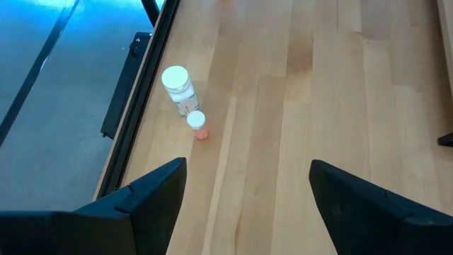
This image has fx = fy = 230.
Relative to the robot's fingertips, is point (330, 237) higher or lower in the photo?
lower
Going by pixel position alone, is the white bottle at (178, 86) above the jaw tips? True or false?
true
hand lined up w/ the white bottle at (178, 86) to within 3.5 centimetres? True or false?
false
